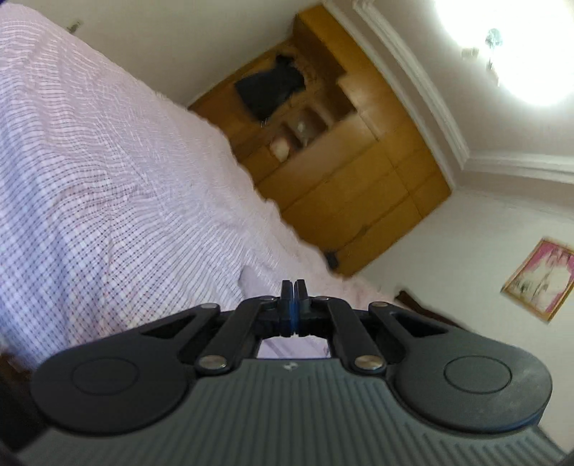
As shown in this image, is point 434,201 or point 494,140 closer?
point 494,140

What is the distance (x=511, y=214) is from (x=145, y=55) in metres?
4.320

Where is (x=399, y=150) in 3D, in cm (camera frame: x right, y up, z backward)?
(159.1, 123.3, -362.1)

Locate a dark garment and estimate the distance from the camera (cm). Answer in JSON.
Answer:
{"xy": [269, 89], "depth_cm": 365.3}

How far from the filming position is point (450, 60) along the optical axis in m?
2.460

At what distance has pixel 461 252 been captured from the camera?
2754 mm

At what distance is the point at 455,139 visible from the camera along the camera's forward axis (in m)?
3.294

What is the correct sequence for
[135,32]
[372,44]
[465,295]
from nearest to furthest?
[135,32]
[465,295]
[372,44]

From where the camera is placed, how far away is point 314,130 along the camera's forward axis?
3881mm

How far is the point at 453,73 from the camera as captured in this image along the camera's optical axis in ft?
8.459

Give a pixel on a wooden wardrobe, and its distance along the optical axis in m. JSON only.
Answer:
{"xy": [351, 179], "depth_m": 3.590}

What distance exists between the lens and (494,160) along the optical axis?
2.734 m

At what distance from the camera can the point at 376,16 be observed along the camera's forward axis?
2.805 metres

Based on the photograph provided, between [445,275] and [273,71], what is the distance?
3728mm

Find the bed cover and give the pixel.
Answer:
(107, 161)

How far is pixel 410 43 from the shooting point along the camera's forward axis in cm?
282.2

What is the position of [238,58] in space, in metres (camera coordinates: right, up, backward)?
(-0.771, 2.488, -3.176)

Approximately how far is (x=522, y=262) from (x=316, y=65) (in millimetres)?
3975

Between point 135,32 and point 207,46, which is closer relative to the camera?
point 135,32

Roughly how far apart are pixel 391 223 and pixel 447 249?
101.0 cm
